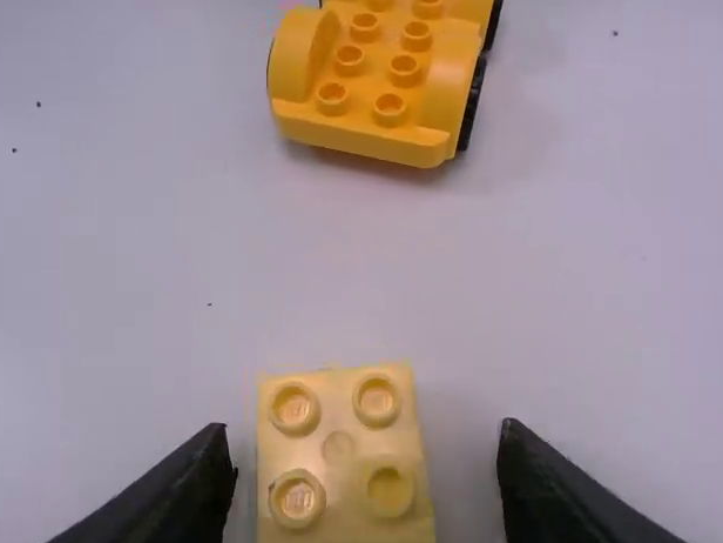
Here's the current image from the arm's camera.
From the viewpoint of this photo, the spot at <582, 290> is 12 centimeters away.
Looking at the spot at <41, 31> and the spot at <401, 282>, the camera sits closer to the spot at <401, 282>.
Looking at the spot at <580, 316> and the spot at <299, 511>, what sits nearer the lens is the spot at <299, 511>.
The picture puts the spot at <193, 343> at a depth of 12 centimeters.
